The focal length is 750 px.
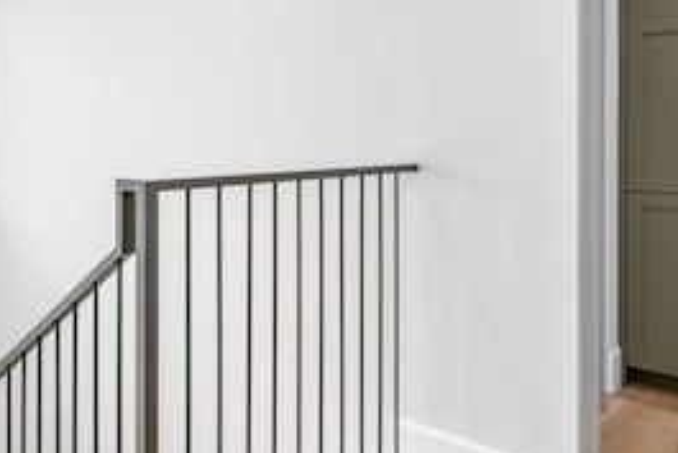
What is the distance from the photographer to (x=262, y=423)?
301 centimetres

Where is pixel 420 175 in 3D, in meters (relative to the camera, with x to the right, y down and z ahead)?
(0.25, -0.17, 2.39)

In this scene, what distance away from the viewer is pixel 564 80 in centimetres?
207

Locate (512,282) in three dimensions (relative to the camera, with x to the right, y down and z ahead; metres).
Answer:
(0.49, 0.15, 2.22)

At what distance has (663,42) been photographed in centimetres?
323

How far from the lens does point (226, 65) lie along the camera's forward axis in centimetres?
295

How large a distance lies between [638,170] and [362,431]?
1.80 meters

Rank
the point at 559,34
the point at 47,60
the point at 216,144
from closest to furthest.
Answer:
the point at 559,34, the point at 216,144, the point at 47,60

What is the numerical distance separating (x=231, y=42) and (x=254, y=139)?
411mm

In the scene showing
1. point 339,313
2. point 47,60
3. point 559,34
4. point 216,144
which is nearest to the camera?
point 559,34

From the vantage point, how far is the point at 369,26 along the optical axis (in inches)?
97.1

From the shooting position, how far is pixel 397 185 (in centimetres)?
243

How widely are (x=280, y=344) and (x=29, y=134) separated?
2.13m

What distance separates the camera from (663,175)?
3.30m

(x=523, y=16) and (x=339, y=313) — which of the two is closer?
(x=523, y=16)

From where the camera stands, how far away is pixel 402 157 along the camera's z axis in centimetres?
243

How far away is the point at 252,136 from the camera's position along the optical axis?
9.49 feet

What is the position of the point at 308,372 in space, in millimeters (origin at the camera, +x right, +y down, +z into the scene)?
(-125, 525, 2810)

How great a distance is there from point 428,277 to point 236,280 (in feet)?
3.06

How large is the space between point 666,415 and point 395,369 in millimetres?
1293

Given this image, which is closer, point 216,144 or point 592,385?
point 592,385

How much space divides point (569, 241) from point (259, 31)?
140cm
